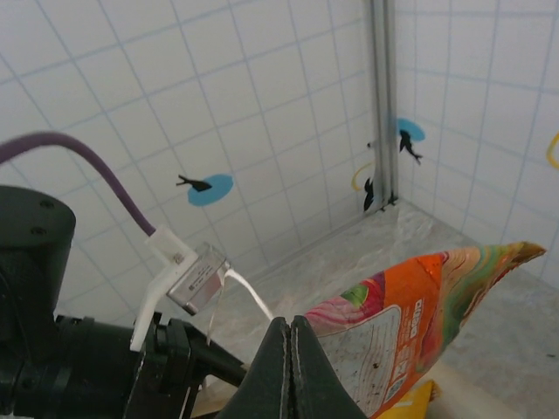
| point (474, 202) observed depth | 0.602m. |
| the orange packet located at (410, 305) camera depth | 0.129m. |
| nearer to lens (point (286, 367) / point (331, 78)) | Point (286, 367). |
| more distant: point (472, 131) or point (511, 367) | Point (472, 131). |
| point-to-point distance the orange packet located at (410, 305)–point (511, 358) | 0.445m. |
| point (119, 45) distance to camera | 0.434m. |
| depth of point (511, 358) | 0.454m. |
